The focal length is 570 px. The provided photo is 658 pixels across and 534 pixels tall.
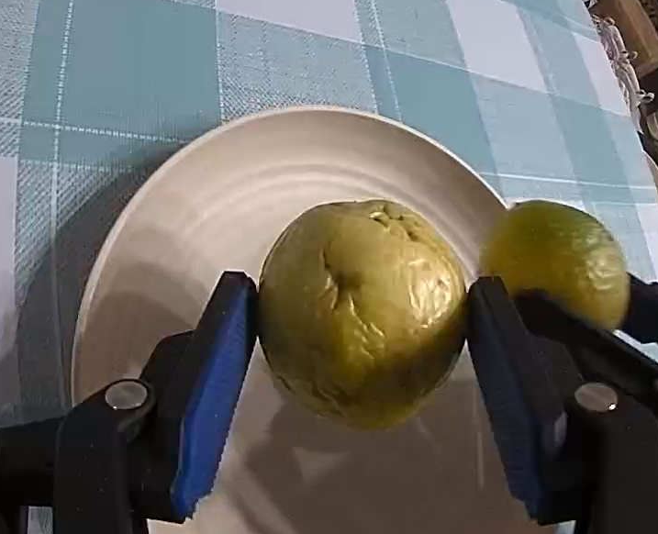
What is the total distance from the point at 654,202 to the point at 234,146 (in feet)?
1.18

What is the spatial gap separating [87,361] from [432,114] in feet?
0.66

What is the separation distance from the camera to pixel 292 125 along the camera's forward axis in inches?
7.80

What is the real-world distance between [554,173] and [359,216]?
24.1 cm

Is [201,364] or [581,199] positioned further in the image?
[581,199]

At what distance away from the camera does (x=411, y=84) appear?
0.27m

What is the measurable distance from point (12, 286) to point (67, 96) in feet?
0.23

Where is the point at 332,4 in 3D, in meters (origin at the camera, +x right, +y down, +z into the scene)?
(0.001, -0.128, 0.255)

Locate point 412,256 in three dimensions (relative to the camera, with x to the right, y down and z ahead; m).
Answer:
(0.017, -0.002, 0.115)

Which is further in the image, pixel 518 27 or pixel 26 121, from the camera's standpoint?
pixel 518 27

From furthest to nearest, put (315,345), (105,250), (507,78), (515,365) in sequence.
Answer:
(507,78), (105,250), (315,345), (515,365)

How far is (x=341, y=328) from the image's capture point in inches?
4.40

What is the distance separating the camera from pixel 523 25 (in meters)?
0.36

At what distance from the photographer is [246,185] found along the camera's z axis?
0.651ft

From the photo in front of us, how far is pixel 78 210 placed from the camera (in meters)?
0.17

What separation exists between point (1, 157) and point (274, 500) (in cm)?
14.3

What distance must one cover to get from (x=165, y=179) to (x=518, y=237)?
0.367 ft

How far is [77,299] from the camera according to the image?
0.552 feet

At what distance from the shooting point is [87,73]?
0.18 metres

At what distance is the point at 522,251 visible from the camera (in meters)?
0.17

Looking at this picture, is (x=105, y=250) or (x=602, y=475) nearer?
(x=602, y=475)

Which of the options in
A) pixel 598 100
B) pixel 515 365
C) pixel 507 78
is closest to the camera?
pixel 515 365

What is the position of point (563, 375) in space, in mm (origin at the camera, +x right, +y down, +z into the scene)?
(38, 20, 88)
